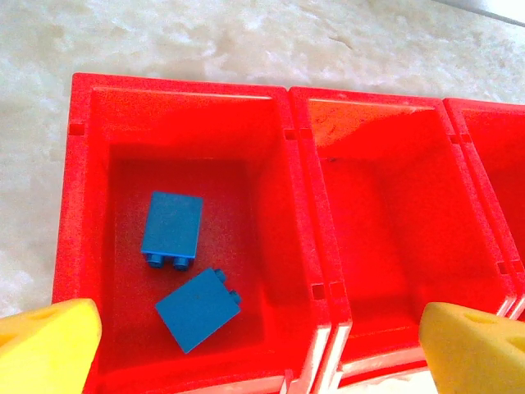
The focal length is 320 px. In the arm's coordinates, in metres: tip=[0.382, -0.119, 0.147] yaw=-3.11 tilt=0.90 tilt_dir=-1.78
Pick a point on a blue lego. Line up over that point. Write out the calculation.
Blue lego: at (201, 305)
Where the gripper would land: (208, 327)
Offset right in the picture ≈ -0.005 m
Offset up in the picture ≈ 0.012 m
Picture right, in the arm's axes = (cos(yaw), sin(yaw)) = (cos(-3.11), sin(-3.11)) = (-1.000, -0.032)
Picture up, in the arm's axes = (-sin(yaw), cos(yaw)) = (0.032, -1.000)
Move = offset right × picture right + offset up × picture up = -0.005 × (-1.000, -0.032) + 0.012 × (0.032, -1.000) = (0.005, -0.012) m
Target = tip + move = (0.382, -0.119) + (0.005, -0.012) = (0.387, -0.131) m
Length of the move = √(0.005² + (-0.012)²) = 0.013 m
Already lined up (within 0.02 m)? 0.013 < 0.02, so yes
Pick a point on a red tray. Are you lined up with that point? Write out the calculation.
Red tray: at (217, 143)
Where the gripper would land: (208, 327)
Offset right in the picture ≈ -0.001 m
Offset up in the picture ≈ 0.124 m
Picture right, in the arm's axes = (cos(yaw), sin(yaw)) = (cos(-3.11), sin(-3.11)) = (-1.000, -0.032)
Picture up, in the arm's axes = (-sin(yaw), cos(yaw)) = (0.032, -1.000)
Move = offset right × picture right + offset up × picture up = -0.001 × (-1.000, -0.032) + 0.124 × (0.032, -1.000) = (0.005, -0.124) m
Target = tip + move = (0.382, -0.119) + (0.005, -0.124) = (0.387, -0.243) m
Length of the move = √(0.005² + (-0.124)²) = 0.124 m
Lined up (within 0.02 m)? 0.124 ≥ 0.02, so no
